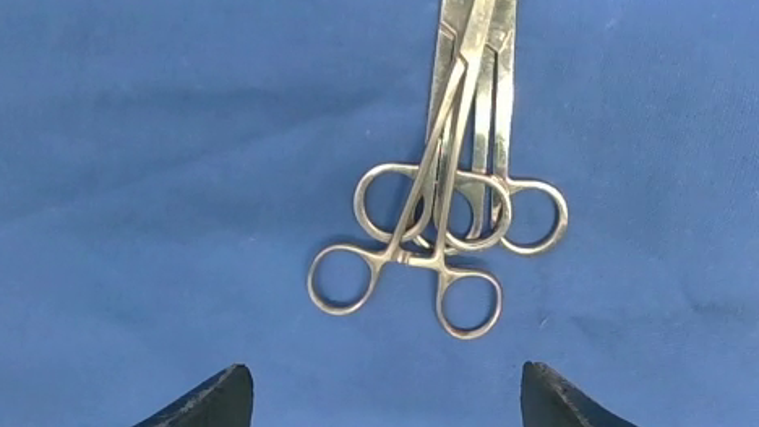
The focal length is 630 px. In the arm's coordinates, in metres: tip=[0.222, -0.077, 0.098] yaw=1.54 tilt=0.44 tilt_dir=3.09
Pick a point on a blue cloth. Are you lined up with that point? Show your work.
Blue cloth: at (154, 70)
Going straight down, the gripper lands at: (393, 247)
Error right in the image ≈ -0.075 m
Error up in the image ≈ 0.060 m
Image right, in the arm's axes = (cos(yaw), sin(yaw)) = (cos(1.54), sin(1.54)) = (0.031, 1.000)
Image up, in the arm's axes = (-sin(yaw), cos(yaw)) = (-1.000, 0.031)
Move = error right * image right + error up * image up = -0.075 * (0.031, 1.000) + 0.060 * (-1.000, 0.031) = (-0.062, -0.073) m
New position = tip + move = (0.222, -0.077) + (-0.062, -0.073) = (0.160, -0.150) m
Length of the move = sqrt((-0.062)^2 + (-0.073)^2) = 0.096 m
Lined up (within 0.02 m)? 0.096 >= 0.02, so no
